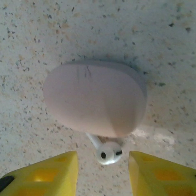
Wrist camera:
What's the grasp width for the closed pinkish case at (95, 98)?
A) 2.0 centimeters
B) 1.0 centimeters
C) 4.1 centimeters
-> C
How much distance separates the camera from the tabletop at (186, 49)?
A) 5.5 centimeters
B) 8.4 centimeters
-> B
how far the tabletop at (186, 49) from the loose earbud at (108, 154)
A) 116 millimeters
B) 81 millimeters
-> B
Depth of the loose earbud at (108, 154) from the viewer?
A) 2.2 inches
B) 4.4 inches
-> B
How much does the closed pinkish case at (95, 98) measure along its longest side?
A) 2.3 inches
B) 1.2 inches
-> A
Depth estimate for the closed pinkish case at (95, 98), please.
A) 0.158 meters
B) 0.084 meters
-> B
